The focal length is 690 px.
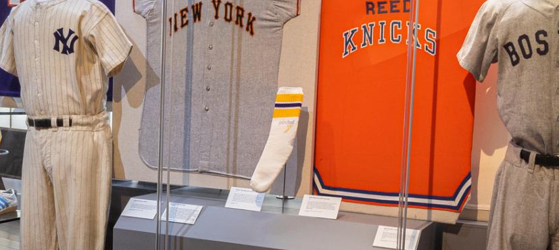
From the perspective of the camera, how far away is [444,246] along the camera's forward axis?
221 cm

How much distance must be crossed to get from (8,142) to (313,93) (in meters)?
1.23

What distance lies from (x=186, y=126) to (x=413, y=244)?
3.01 feet

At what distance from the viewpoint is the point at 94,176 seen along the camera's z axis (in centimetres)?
257

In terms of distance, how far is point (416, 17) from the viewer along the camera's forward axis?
2137 millimetres

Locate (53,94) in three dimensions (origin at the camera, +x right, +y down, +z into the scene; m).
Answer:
(-0.81, -0.11, 2.53)

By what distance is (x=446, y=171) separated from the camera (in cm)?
221

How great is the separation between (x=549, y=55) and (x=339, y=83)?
76cm

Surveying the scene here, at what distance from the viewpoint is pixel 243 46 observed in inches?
96.9

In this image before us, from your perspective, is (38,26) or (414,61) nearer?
(414,61)

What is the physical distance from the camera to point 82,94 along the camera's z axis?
2.56m

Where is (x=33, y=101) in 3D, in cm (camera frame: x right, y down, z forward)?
(-89, -9, 257)

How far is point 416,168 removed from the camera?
2.23 metres

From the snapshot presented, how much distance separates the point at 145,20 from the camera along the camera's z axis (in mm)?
2566

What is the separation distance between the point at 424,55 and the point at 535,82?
437mm

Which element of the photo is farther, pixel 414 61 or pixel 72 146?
pixel 72 146

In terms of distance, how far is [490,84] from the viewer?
2199 mm

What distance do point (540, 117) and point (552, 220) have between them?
0.28 metres

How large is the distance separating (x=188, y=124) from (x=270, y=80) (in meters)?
0.34

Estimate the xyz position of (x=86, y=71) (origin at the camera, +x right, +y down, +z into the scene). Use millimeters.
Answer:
(-702, -195, 2559)
